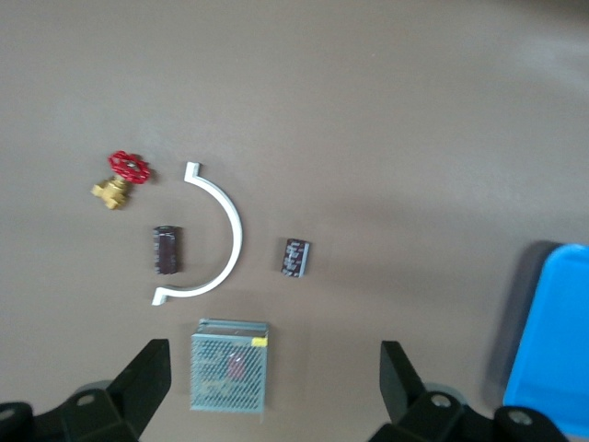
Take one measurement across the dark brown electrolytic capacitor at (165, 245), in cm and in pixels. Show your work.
Real size: about 6.3 cm
Edges: (165, 226), (165, 273)
Apparent size = 273 - 226 = 47 px
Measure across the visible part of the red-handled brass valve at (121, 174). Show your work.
Real size: about 7.1 cm
Edges: (101, 197), (137, 158)
Apparent size = sqrt((137 - 101)^2 + (197 - 158)^2) = 53 px
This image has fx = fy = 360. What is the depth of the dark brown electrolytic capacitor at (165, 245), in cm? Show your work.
Distance from the camera = focal length * real size / apparent size = 360 * 6.3 / 47 = 48.3 cm
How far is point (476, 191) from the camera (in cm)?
48.4
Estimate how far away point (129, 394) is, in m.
0.116
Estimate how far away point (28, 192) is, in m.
0.478
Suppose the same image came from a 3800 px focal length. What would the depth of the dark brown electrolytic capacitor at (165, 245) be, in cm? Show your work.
Distance from the camera = focal length * real size / apparent size = 3800 * 6.3 / 47 = 509.4 cm
